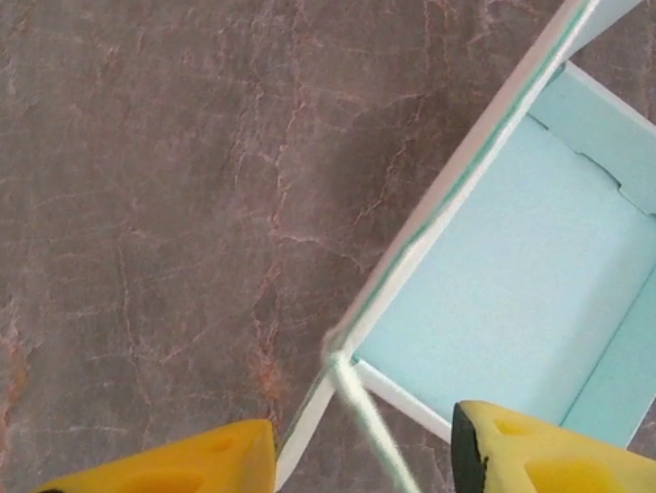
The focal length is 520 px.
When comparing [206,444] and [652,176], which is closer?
[206,444]

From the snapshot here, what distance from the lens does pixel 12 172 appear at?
222 mm

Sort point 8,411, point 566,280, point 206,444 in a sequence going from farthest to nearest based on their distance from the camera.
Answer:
point 566,280 → point 8,411 → point 206,444

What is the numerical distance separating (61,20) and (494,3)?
20.4cm

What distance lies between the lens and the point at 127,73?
232 millimetres

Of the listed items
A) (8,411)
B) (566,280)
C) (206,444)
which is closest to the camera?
(206,444)

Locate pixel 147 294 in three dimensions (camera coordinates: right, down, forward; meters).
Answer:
(-0.075, 0.020, 0.221)

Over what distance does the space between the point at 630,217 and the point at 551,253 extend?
46 mm

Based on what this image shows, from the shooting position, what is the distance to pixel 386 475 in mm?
220

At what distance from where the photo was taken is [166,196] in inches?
8.93

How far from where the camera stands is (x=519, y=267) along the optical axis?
0.770 feet

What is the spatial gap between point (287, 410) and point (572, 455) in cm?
16.4

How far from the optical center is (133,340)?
0.218 m

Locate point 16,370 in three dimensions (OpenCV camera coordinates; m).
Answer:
(-0.124, 0.049, 0.212)

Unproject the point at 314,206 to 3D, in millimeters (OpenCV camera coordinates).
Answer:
(-6, -18, 232)

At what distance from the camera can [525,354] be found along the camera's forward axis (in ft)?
0.753

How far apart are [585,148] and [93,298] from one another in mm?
230

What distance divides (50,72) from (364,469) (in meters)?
0.218

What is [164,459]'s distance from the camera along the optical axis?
0.075 m

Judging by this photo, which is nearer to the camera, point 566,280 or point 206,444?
point 206,444

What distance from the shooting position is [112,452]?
0.212 metres

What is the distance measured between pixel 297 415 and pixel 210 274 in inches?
2.74

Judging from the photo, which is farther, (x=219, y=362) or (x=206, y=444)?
(x=219, y=362)
